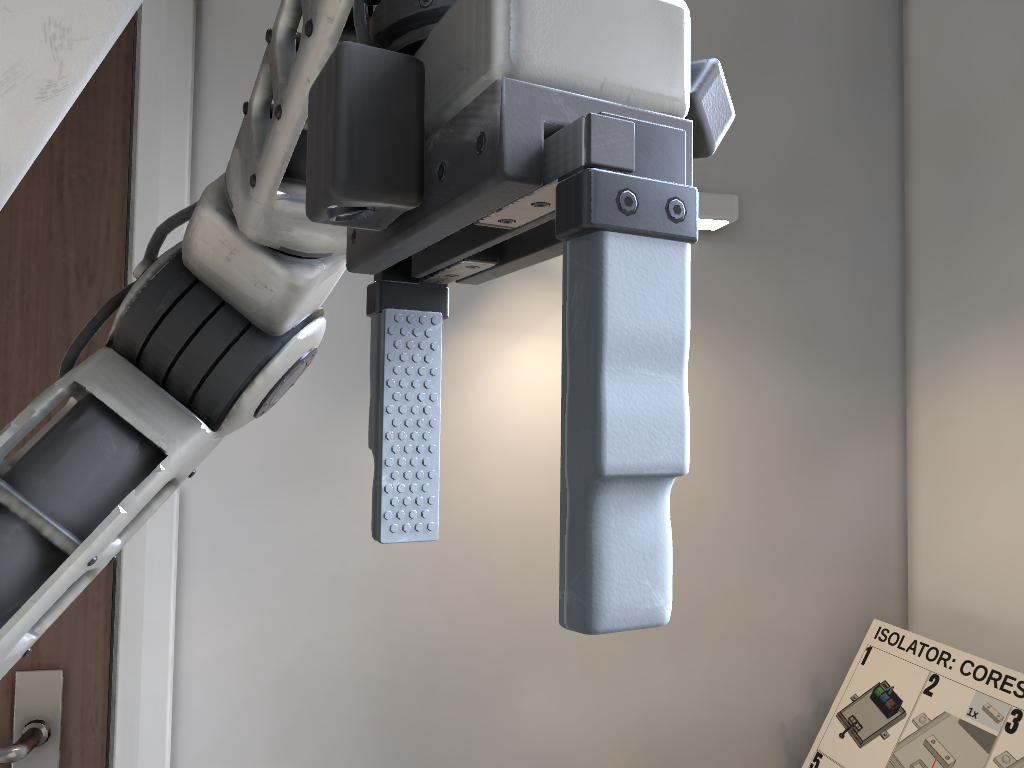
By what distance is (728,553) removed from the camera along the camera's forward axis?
93.7 centimetres

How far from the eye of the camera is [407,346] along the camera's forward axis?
0.844 ft

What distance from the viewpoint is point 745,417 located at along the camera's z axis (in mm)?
950

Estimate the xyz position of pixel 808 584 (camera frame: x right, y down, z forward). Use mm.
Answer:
(356, 241, 958)

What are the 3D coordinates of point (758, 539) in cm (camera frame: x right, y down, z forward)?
(29.3, 18.5, 94.6)

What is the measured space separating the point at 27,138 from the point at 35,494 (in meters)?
0.289

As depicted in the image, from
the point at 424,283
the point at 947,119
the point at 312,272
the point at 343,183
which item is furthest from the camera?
the point at 947,119

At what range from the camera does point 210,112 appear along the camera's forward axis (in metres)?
0.835

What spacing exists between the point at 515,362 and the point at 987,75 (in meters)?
0.612

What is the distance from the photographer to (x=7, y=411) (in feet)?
2.570

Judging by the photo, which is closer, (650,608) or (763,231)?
(650,608)

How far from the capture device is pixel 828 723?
2.962 feet

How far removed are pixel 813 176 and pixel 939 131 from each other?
5.90 inches

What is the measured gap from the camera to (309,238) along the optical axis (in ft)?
1.110

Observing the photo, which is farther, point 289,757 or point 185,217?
point 289,757

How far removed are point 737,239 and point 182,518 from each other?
69.7cm

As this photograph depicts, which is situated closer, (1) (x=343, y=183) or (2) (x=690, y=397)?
(1) (x=343, y=183)

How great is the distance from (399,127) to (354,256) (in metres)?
0.064

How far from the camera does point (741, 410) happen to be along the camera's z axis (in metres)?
0.949

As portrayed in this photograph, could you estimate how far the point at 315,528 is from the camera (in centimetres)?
83.9

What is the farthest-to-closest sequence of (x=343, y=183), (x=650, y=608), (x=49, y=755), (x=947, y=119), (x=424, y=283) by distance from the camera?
(x=947, y=119) > (x=49, y=755) > (x=424, y=283) > (x=343, y=183) > (x=650, y=608)

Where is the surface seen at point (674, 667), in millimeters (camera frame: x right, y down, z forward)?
(187, 326, 917)

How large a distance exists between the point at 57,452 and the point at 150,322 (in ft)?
0.237
